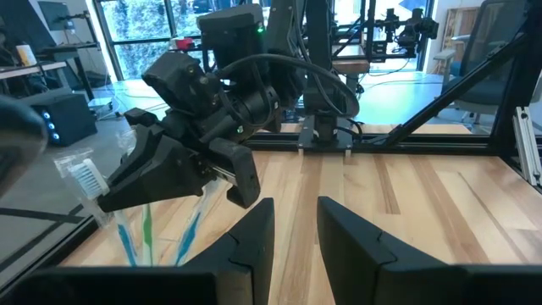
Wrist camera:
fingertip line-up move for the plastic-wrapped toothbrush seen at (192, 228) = Left 9.6 cm, then down 11.9 cm.
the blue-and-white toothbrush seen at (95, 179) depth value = 20.7 cm.
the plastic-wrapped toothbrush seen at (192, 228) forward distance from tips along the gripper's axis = 15.2 cm.
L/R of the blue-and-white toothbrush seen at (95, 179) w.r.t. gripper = Left.
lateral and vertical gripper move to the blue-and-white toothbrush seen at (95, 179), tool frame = Left 14.5 cm, then down 3.2 cm.
